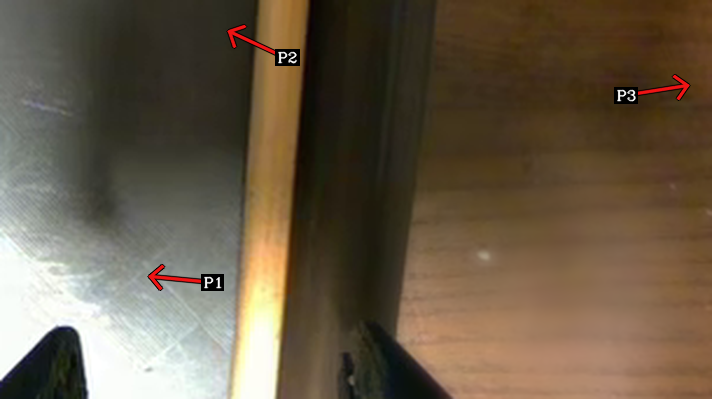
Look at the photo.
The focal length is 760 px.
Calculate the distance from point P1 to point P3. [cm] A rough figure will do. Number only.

9

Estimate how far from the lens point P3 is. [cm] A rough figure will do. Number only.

13

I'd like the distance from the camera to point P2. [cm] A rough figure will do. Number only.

11

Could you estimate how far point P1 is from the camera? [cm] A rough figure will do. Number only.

12

